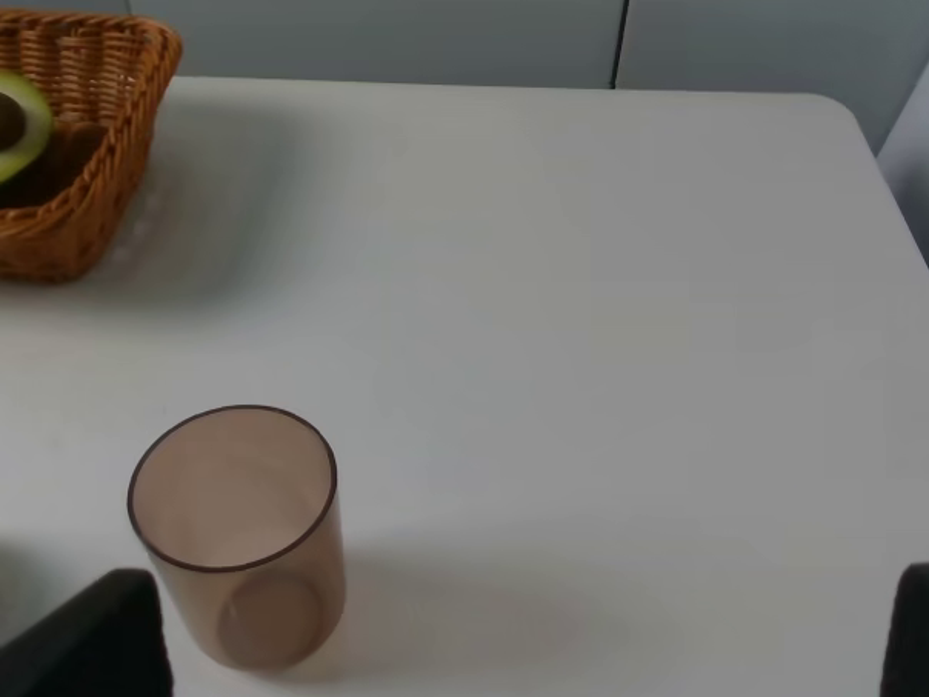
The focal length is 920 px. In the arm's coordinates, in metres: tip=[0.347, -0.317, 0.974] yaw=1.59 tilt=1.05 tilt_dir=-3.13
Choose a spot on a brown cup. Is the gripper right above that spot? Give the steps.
Brown cup: at (239, 533)
Going straight down, the gripper lands: below the image
Offset right in the image: about -0.103 m
Offset up in the image: about 0.132 m
Image right, in the arm's axes = (cos(yaw), sin(yaw)) = (cos(1.59), sin(1.59)) = (-0.019, 1.000)
Image up, in the arm's axes = (-sin(yaw), cos(yaw)) = (-1.000, -0.019)
Move = offset right * image right + offset up * image up = -0.103 * (-0.019, 1.000) + 0.132 * (-1.000, -0.019) = (-0.130, -0.106) m
Target = tip + move = (0.347, -0.317) + (-0.130, -0.106) = (0.217, -0.423) m
Length of the move = sqrt((-0.130)^2 + (-0.106)^2) = 0.168 m
Lined up (within 0.02 m)? 0.168 >= 0.02, so no
